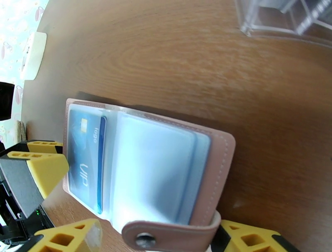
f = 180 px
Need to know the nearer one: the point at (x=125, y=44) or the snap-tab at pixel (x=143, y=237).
snap-tab at pixel (x=143, y=237)
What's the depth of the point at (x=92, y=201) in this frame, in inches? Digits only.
5.0
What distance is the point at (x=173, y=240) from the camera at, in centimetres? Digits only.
7.0
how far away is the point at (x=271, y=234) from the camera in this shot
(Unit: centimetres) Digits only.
6.1
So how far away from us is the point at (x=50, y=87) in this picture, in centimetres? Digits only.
21.6
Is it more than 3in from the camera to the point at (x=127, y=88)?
Yes
